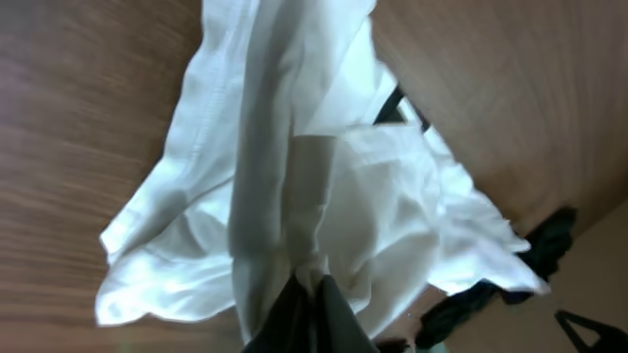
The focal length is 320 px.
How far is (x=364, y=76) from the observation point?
0.624 feet

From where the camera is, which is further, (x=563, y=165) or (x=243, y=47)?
(x=563, y=165)

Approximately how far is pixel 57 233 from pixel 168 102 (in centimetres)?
9.7

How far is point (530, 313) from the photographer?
91.1 centimetres

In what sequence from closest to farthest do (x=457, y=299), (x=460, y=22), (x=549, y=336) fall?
(x=460, y=22), (x=457, y=299), (x=549, y=336)

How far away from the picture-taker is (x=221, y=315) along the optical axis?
0.982ft

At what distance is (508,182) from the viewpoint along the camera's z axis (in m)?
0.41

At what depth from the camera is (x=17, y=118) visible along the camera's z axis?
12.9 cm

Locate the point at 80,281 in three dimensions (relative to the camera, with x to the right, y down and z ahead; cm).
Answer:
(-14.7, 6.5, 19.8)

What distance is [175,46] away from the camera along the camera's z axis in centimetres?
13.8

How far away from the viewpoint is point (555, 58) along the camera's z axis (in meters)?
0.27

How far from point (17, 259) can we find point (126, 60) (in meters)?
0.13

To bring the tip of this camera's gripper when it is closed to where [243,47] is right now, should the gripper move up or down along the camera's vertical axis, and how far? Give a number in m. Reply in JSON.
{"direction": "up", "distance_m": 0.094}

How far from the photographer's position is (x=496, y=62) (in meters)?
0.24

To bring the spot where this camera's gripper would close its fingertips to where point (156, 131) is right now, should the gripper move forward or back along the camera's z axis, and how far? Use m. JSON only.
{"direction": "forward", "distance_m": 0.063}

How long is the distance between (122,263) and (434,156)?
0.817ft

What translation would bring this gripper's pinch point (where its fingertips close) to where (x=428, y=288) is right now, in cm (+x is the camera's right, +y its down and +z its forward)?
(20.0, 16.2, 46.2)

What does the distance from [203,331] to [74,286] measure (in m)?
0.14

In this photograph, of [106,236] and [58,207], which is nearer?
[58,207]

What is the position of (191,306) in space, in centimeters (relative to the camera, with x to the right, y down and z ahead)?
(-8.9, 9.3, 22.9)

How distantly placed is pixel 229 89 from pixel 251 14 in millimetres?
36

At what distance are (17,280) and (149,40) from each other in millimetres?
158

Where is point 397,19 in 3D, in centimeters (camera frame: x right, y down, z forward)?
(4.7, -9.0, 17.9)

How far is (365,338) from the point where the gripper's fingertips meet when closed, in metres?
0.04

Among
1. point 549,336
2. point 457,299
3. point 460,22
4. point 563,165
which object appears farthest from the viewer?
point 549,336

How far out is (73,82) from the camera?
0.13 metres

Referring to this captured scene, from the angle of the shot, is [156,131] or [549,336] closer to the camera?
[156,131]
